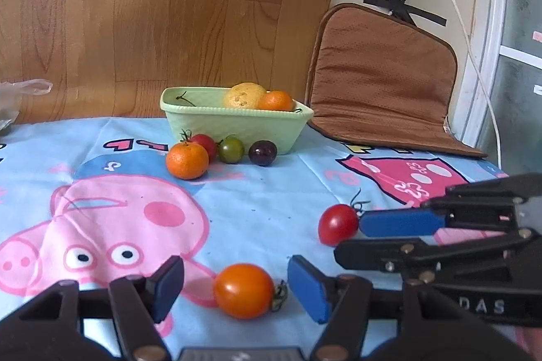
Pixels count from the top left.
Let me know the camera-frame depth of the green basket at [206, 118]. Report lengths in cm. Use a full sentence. The green basket at [206, 118] appears at a camera distance of 30.1 cm.
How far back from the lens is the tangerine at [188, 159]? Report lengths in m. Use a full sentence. The tangerine at [188, 159] appears at a camera distance of 0.263 m.
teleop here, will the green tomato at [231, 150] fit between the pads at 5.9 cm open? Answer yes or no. Yes
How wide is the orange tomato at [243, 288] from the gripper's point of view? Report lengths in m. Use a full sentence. Width-wise, the orange tomato at [243, 288] comes in at 0.029 m.
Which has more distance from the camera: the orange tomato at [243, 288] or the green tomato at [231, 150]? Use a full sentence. In terms of distance to the camera, between the green tomato at [231, 150] and the orange tomato at [243, 288] the larger belongs to the green tomato.
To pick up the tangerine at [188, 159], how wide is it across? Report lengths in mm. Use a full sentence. From the image, the width of the tangerine at [188, 159] is estimated at 38 mm.
